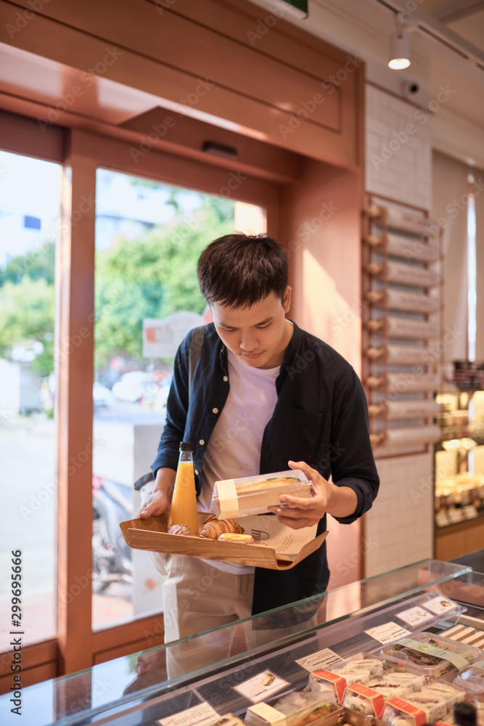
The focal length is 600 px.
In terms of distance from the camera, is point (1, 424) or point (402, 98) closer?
point (1, 424)

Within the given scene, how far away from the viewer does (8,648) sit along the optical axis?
249cm

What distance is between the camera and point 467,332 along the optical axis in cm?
475

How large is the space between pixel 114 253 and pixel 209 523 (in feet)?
5.79

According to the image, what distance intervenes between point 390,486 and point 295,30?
2503 mm

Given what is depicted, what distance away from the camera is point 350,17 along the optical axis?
10.7ft

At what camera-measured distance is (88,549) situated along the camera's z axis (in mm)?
2686

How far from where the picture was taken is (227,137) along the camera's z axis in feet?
10.6

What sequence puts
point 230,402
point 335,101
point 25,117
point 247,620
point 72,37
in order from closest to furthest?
point 247,620 → point 230,402 → point 72,37 → point 25,117 → point 335,101

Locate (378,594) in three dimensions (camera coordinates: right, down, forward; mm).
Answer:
(333, 565, 1471)

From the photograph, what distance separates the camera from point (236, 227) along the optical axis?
347 cm

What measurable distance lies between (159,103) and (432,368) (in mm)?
2259

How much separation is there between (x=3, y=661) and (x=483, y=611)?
195cm

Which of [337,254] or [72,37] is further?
[337,254]

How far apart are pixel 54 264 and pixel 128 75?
0.87 meters

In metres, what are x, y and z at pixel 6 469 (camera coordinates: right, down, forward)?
(-0.99, 0.45, 2.53)

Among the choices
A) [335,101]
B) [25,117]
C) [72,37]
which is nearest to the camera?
[72,37]

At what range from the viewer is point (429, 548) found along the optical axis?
12.5 feet

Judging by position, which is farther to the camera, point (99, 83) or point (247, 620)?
point (99, 83)

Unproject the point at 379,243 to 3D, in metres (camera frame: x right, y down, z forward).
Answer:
(0.77, -0.67, 3.38)

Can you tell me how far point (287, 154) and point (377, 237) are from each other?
74cm

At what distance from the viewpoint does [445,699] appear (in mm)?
1061

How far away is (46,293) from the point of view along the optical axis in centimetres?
268
